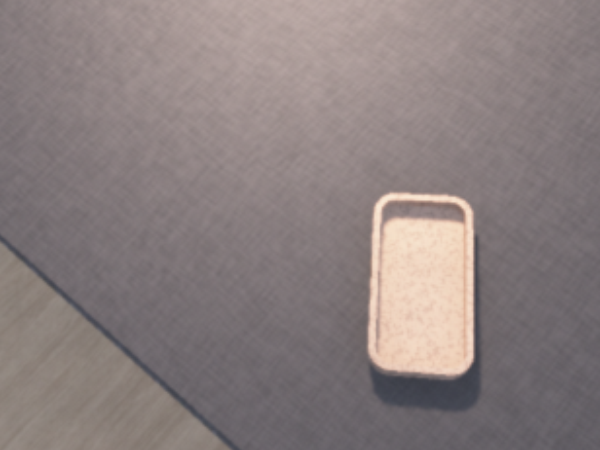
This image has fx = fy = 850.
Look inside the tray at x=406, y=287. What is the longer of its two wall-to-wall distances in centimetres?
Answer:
10
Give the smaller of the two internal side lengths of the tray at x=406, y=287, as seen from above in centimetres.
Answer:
5
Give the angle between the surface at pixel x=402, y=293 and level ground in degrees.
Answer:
0
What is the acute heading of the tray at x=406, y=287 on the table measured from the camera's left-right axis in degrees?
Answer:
86
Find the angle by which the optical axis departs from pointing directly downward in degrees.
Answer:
23
